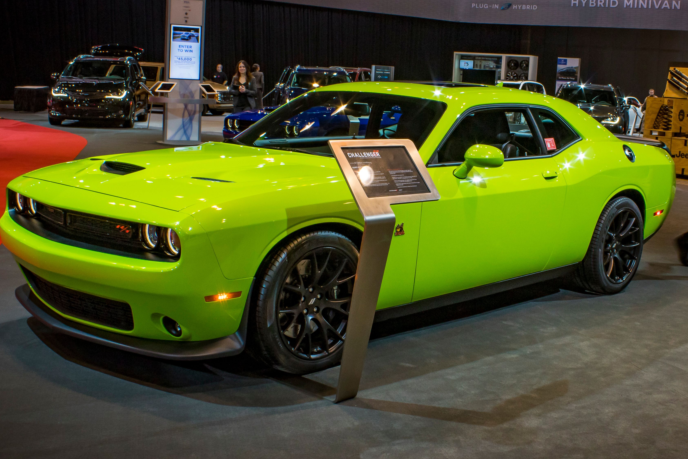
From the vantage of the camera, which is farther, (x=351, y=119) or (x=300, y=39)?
(x=300, y=39)

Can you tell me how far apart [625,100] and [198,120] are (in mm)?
12579

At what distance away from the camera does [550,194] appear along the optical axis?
467cm

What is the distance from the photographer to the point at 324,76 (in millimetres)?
15803

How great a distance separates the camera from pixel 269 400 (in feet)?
11.5

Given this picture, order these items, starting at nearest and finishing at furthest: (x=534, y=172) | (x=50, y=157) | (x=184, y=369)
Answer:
(x=184, y=369) < (x=534, y=172) < (x=50, y=157)

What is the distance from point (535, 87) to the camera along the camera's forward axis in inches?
833

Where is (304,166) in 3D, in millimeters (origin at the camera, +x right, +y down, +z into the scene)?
(-192, -313, 3950)

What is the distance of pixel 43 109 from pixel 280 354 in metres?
20.6

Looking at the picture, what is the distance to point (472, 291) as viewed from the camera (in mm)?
4453

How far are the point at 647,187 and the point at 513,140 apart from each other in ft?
4.53

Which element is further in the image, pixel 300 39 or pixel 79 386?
pixel 300 39

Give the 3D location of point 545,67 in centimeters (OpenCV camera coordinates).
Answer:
(779, -626, 2984)

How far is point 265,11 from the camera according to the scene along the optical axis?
26304 mm

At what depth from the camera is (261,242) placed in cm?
343

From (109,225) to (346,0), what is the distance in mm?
23723

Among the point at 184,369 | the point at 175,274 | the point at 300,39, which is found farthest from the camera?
the point at 300,39

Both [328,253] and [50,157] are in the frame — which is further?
[50,157]

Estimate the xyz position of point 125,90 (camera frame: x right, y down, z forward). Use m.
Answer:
(-4.59, -2.95, 16.99)

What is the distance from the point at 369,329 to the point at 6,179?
735 cm

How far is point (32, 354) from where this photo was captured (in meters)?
4.02

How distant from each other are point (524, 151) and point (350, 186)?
2.07 m

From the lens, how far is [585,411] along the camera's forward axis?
138 inches
